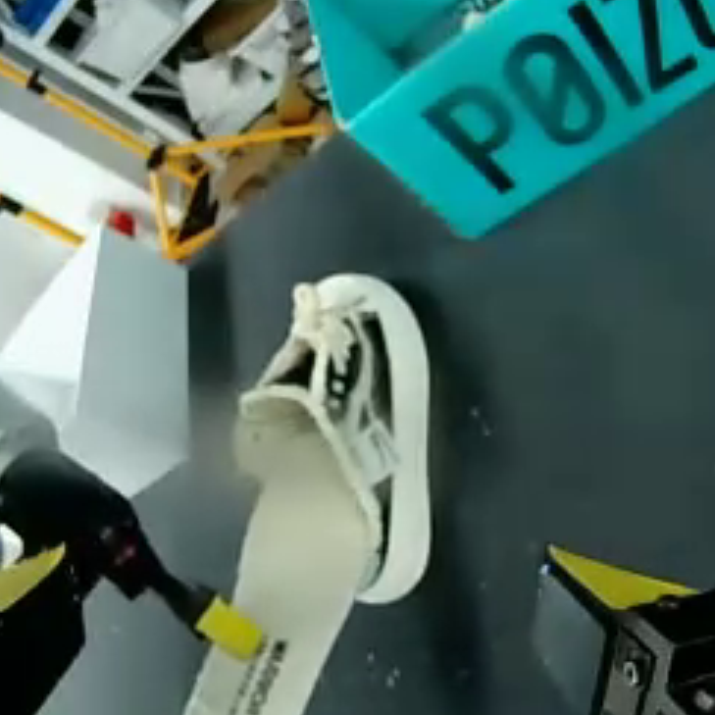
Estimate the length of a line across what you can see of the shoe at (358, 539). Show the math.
Real size ≈ 12.2 cm
Endpoints: (249, 520), (428, 552)
Size in pixels = √((428 − 249)² + (552 − 520)²) = 182 px
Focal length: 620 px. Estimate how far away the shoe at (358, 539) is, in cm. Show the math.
Distance = focal length × real size ÷ size in pixels = 620 × 12.2 ÷ 182 = 41.6 cm
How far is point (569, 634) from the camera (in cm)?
9.4
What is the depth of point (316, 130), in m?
2.211
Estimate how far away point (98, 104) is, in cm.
240.5
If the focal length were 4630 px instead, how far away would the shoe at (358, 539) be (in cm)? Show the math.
Distance = focal length × real size ÷ size in pixels = 4630 × 12.2 ÷ 182 = 310.4 cm
